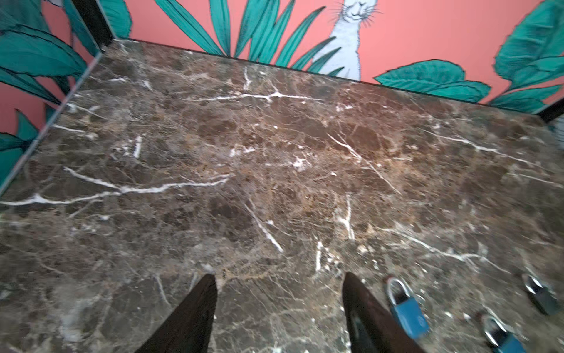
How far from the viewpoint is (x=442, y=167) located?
40.7 cm

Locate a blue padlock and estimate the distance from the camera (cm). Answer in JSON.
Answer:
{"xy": [407, 312], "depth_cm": 25.7}

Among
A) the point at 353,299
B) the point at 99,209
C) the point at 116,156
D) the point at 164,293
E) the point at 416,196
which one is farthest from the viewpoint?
the point at 416,196

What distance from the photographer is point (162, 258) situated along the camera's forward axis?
25.2 cm

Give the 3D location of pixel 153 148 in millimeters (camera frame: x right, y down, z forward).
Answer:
(-198, -32, 320)

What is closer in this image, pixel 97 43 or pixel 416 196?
pixel 416 196

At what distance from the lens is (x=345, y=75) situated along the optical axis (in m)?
0.522

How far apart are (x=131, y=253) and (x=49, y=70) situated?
359mm

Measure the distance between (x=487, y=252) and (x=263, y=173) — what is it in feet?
1.303

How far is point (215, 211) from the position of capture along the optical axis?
29.0 cm

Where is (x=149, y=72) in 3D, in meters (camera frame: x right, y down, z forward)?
(-0.252, -0.181, 0.393)

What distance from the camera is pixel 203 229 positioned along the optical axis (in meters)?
0.276

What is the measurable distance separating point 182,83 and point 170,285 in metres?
0.337

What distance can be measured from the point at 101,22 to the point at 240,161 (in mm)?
425

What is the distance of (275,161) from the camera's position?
0.347m

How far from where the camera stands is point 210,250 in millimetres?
266

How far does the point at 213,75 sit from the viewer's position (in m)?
0.420

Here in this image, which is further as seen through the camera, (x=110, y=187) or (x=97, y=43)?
(x=97, y=43)
